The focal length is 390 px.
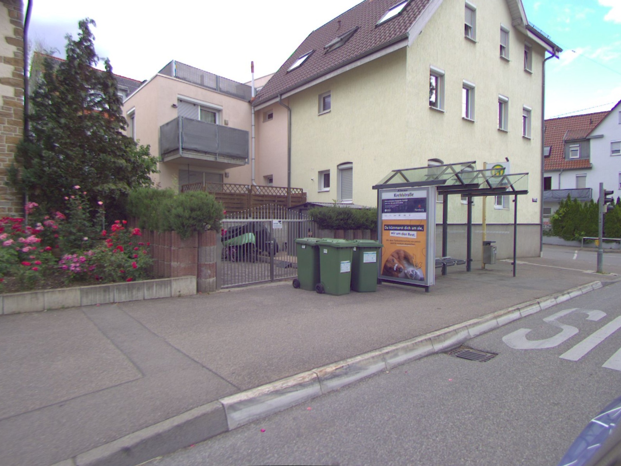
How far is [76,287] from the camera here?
5946 mm

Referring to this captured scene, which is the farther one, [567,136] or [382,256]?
[567,136]

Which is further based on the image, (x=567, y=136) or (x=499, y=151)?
(x=567, y=136)

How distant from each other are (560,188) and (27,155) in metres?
42.1

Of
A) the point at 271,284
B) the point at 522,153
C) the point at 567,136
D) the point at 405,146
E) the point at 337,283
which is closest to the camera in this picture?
the point at 337,283

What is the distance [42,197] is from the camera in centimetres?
993

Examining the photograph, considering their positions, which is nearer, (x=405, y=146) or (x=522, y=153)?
(x=405, y=146)

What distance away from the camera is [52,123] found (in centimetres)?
886

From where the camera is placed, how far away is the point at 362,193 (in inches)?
553

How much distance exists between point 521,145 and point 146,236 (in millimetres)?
16270

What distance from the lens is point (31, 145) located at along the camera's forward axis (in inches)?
367

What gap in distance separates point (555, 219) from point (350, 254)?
28.6m

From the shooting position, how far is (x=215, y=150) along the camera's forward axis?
48.8ft

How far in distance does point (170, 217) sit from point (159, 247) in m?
1.01

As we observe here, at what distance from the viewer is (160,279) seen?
686 cm

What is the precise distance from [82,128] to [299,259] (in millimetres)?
6461

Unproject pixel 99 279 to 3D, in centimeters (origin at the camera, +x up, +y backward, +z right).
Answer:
(-82, -701, -391)

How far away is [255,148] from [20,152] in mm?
11048

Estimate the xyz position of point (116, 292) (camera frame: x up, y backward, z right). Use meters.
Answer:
(-0.96, -6.37, -3.28)

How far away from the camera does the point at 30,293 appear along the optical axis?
18.3 feet

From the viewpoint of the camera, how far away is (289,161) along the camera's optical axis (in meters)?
17.3

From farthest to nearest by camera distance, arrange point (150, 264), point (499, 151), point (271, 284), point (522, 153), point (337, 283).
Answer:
point (522, 153)
point (499, 151)
point (271, 284)
point (337, 283)
point (150, 264)

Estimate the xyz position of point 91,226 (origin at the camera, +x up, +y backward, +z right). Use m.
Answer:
(0.13, -8.01, -4.66)
